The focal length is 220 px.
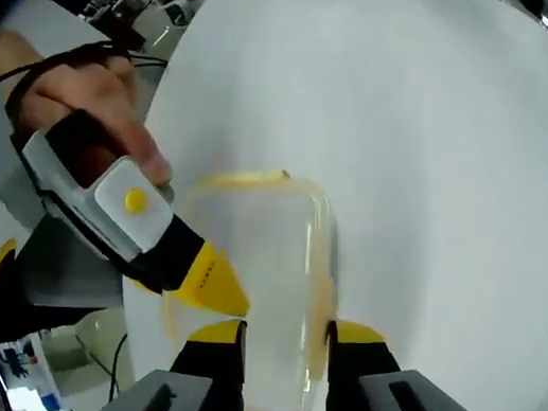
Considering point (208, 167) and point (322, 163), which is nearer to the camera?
point (322, 163)

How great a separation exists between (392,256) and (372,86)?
0.164 m

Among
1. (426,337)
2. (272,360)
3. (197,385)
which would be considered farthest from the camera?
(272,360)

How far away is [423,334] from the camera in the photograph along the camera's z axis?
134 mm

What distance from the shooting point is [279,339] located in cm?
17.5

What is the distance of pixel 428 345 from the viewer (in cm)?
12.9

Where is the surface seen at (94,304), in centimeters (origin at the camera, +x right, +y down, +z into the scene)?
(-27.0, 13.9, 23.2)

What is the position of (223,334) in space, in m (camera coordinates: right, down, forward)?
(-0.023, 0.057, 0.088)

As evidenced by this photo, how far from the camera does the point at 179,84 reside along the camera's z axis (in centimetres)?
29.3

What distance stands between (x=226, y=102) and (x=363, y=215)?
7.81 inches

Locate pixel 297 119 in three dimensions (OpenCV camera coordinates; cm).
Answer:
(2.2, -8.5, 20.8)

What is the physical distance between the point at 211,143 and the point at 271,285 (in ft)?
0.537

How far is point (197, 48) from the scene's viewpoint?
0.305 metres

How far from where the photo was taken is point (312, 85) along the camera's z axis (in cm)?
21.1

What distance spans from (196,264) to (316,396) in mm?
183

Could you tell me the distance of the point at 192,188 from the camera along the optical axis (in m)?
0.238

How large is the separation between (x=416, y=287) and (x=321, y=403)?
140 mm

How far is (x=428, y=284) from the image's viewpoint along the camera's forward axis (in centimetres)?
14.2

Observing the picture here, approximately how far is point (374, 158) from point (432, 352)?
17.9 cm

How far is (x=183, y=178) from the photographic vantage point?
245 mm

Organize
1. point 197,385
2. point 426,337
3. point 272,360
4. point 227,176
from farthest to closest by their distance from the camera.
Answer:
1. point 227,176
2. point 272,360
3. point 426,337
4. point 197,385

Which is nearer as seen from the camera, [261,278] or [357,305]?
[357,305]

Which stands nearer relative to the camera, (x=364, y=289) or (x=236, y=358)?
(x=236, y=358)
